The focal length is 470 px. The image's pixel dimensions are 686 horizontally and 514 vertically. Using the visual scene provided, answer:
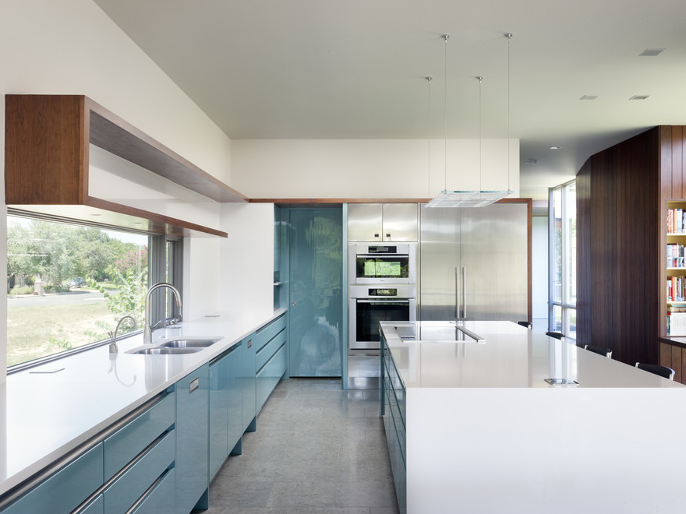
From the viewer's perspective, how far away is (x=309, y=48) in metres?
3.24

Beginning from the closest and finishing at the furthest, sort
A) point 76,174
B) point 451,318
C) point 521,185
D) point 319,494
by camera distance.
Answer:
1. point 76,174
2. point 319,494
3. point 451,318
4. point 521,185

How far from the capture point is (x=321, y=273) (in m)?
5.79

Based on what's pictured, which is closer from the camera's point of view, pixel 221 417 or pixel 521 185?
pixel 221 417

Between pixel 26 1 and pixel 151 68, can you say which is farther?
pixel 151 68

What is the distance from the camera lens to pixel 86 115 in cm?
194

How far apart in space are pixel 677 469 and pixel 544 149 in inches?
185

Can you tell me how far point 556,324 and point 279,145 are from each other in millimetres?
6559

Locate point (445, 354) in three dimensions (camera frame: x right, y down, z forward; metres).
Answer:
(0.62, 0.59, 2.77)

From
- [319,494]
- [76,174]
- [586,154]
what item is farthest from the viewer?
[586,154]

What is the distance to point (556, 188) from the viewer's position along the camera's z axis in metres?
8.73

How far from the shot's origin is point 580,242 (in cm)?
713

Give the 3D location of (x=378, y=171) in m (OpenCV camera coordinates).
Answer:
(0.43, -1.02, 5.53)

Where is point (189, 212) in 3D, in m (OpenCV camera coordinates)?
(-1.42, -0.42, 4.37)

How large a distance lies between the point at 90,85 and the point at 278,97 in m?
1.81

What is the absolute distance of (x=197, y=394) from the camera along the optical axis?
2482mm

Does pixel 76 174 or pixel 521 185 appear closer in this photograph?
pixel 76 174

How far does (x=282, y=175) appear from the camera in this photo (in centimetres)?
557

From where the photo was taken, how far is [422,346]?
3.06m

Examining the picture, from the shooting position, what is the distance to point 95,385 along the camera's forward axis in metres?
2.00

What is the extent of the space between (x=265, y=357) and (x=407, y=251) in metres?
1.92

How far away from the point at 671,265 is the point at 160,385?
5.36m

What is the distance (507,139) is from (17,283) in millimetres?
4980
